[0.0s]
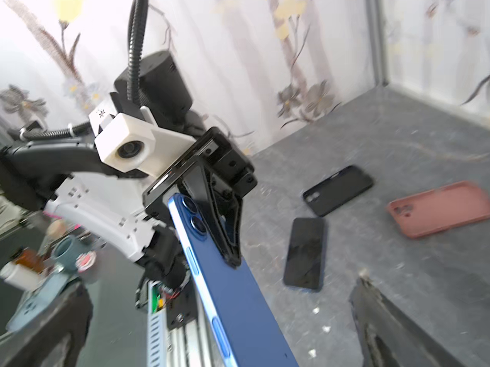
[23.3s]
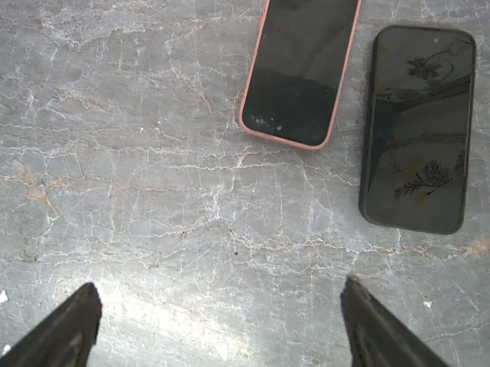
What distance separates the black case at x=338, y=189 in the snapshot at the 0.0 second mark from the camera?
The black case at x=338, y=189 in the snapshot at the 0.0 second mark sits 60.9 centimetres from the camera.

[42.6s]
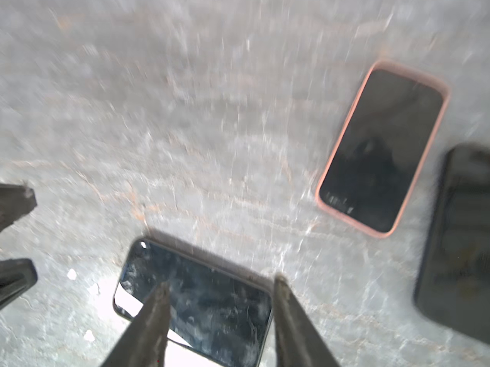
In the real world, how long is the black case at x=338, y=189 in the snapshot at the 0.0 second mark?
At its longest, the black case at x=338, y=189 in the snapshot at the 0.0 second mark measures roughly 15.1 centimetres.

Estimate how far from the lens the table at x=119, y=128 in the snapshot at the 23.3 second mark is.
The table at x=119, y=128 in the snapshot at the 23.3 second mark is at a depth of 22.8 centimetres.

